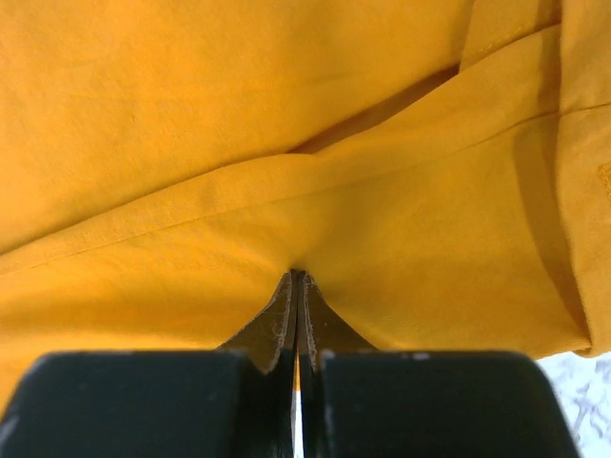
The nearer to the camera, of the spot at (139, 214) and the spot at (573, 225), is the spot at (573, 225).
As the crow flies, the spot at (144, 226) to the spot at (476, 274) is 13 cm.
The 3D distance between the spot at (194, 156) and the spot at (139, 214) comes to 3 cm.
The z-distance from the camera to the spot at (194, 156) is 14 cm.
Measured in 3D, the distance from the spot at (573, 225) to the spot at (418, 240) is 5 cm.
The distance from the camera to the spot at (352, 260) is 14 cm.
